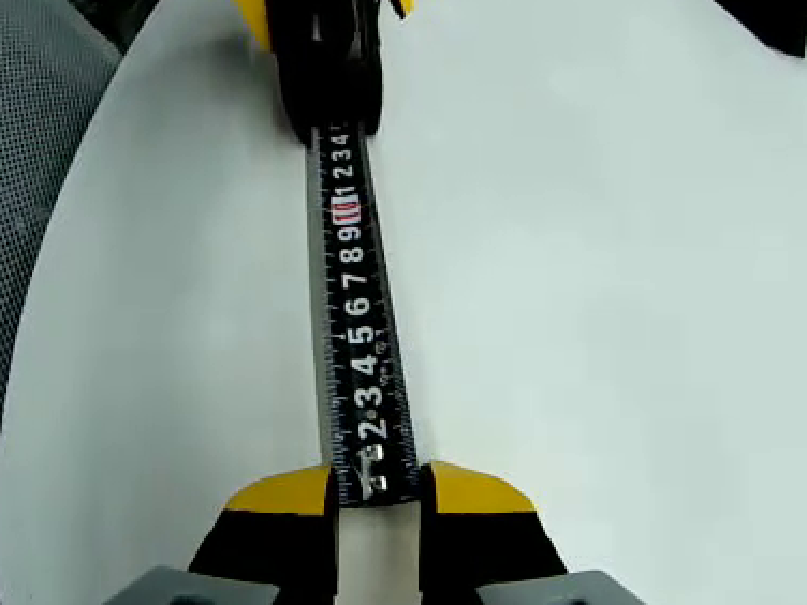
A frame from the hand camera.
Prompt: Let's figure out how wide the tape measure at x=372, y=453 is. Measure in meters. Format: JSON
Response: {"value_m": 0.022}

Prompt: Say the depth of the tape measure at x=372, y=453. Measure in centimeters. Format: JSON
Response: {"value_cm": 11.7}

